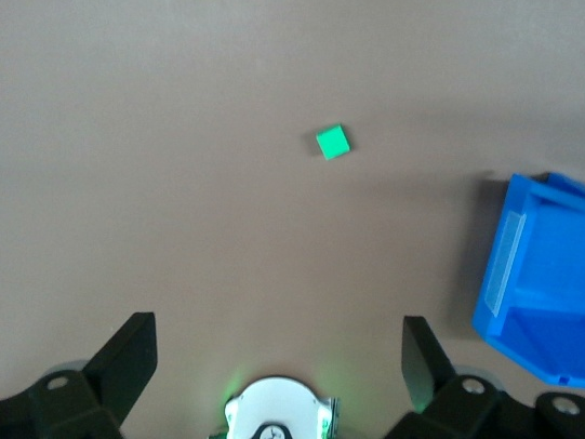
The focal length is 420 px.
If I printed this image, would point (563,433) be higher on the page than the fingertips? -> No.
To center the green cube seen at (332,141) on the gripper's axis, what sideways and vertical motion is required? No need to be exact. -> Right 0.04m, then up 0.08m.
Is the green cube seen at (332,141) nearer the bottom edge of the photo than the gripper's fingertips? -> No.
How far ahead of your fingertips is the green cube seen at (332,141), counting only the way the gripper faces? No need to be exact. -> 0.40m.
